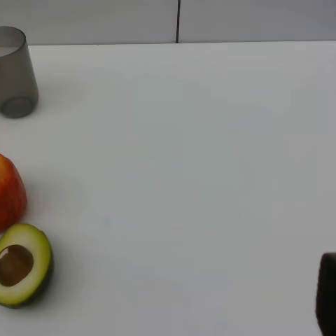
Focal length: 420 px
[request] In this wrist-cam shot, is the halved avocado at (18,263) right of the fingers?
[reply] No.
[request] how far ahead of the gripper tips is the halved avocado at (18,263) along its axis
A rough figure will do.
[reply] 21 cm from the fingertips.
